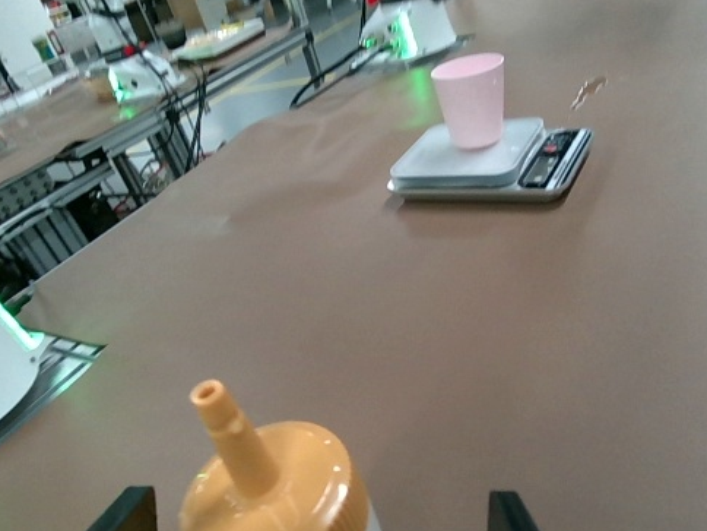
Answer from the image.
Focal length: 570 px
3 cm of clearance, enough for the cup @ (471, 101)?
No
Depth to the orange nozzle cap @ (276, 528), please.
14.7 cm
